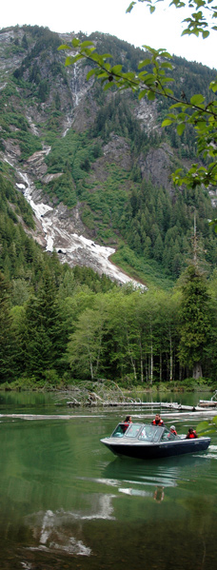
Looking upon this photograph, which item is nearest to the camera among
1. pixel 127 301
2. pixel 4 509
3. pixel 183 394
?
pixel 4 509

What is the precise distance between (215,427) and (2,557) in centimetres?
622

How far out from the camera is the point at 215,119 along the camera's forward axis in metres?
5.31

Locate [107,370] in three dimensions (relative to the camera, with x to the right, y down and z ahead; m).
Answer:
(-0.21, 12.84, 67.55)

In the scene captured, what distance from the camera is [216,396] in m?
49.0

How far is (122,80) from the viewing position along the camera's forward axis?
196 inches

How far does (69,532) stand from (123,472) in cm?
715

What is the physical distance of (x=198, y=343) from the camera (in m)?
58.7

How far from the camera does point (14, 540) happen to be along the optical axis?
31.3 feet

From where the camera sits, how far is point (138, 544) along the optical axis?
9391mm

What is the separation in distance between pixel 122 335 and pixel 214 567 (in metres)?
59.0

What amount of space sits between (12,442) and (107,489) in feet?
31.4

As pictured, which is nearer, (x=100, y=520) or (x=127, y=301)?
(x=100, y=520)

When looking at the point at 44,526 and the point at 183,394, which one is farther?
the point at 183,394

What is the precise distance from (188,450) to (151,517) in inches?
364

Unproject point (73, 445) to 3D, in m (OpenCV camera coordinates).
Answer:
(-1.69, 7.82, 21.91)

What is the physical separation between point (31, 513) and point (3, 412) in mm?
24216

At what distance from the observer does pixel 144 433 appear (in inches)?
751

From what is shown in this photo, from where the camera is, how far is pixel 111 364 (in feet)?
225

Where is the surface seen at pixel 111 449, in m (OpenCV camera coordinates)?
(0.14, 6.70, 18.34)

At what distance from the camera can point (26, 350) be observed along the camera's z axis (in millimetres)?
71549

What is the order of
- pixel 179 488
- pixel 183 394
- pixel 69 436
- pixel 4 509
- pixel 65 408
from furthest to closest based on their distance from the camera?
1. pixel 183 394
2. pixel 65 408
3. pixel 69 436
4. pixel 179 488
5. pixel 4 509

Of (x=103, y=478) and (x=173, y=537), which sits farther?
(x=103, y=478)
